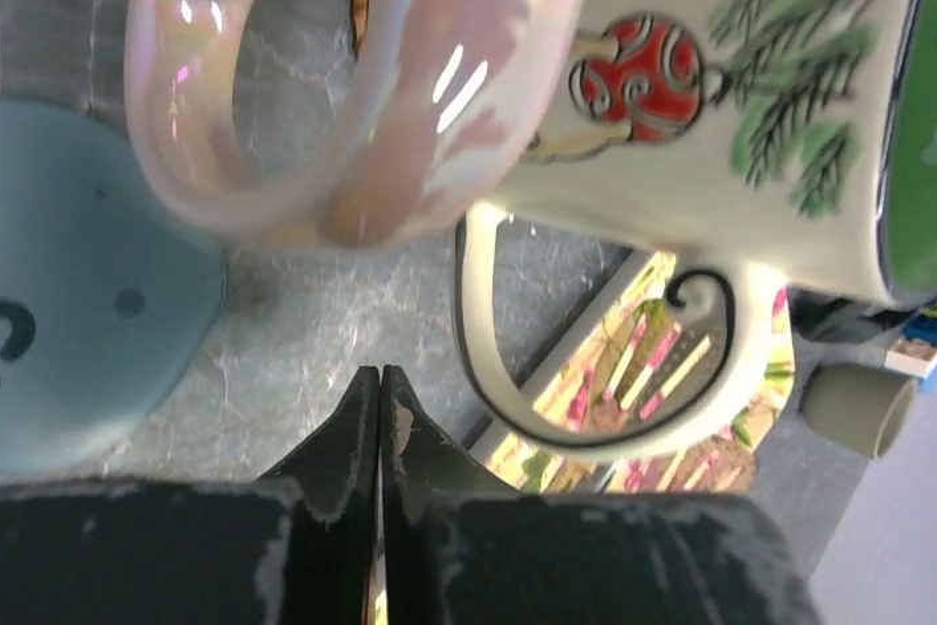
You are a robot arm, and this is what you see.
Calculate the distance from the green-lined mug at (x=735, y=147) to the small beige cup at (x=856, y=405).
a. 44.2cm b. 63.4cm c. 91.0cm
a
I'm about to grab the small beige cup at (x=856, y=405). How wide is it?
a. 23.9cm b. 4.5cm c. 7.9cm d. 13.7cm
c
distance camera the small beige cup at (x=856, y=405)
a. 25.9cm b. 40.7cm c. 16.5cm
b
How far is the green-lined mug at (x=735, y=147) from me, looking through this camera?
a. 17.4cm b. 8.3cm
b
